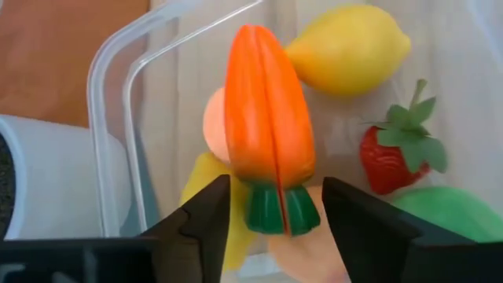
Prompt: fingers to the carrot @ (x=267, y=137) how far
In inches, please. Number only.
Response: 0.9

